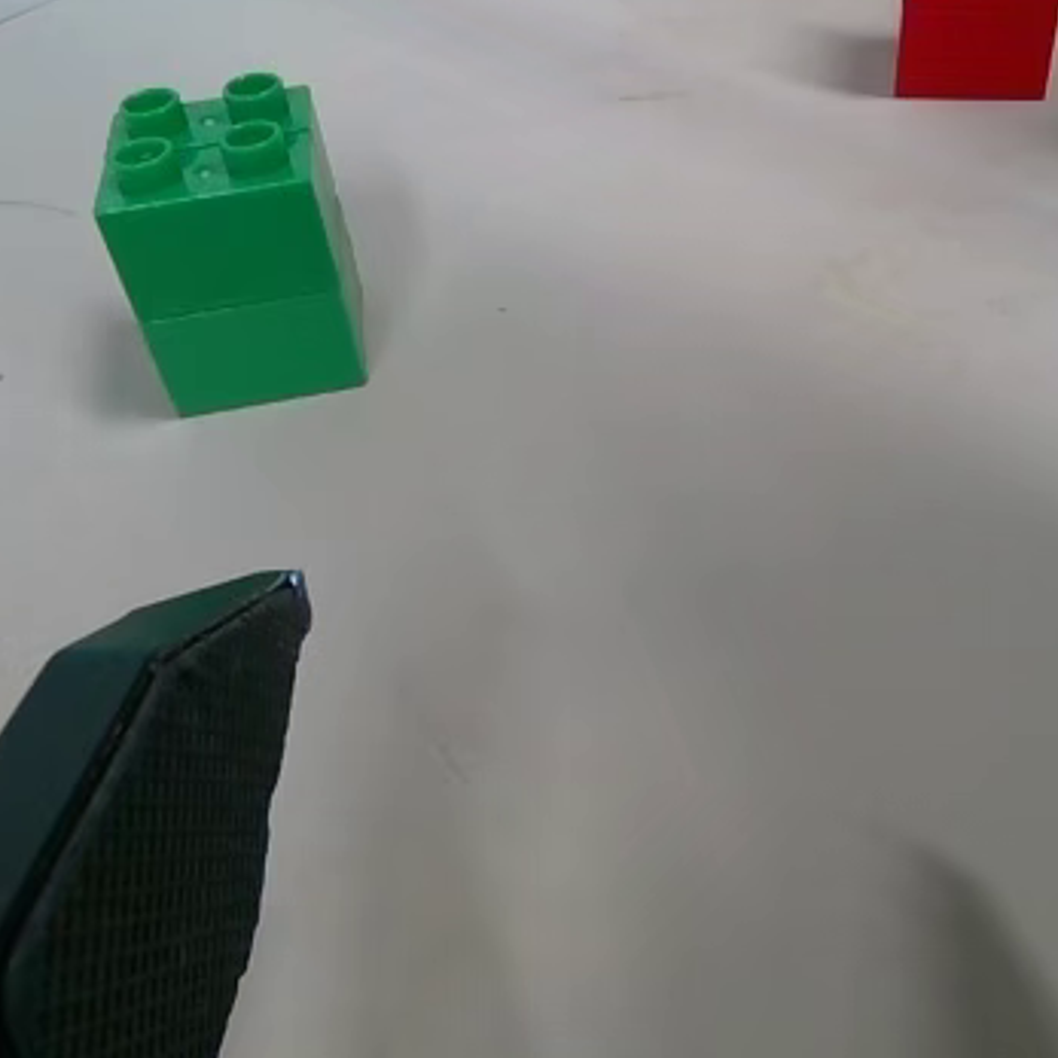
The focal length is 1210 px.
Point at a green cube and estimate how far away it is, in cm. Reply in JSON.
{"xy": [230, 239], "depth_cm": 17.1}
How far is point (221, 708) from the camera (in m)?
0.08
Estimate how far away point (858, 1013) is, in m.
0.12
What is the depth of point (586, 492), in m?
0.18
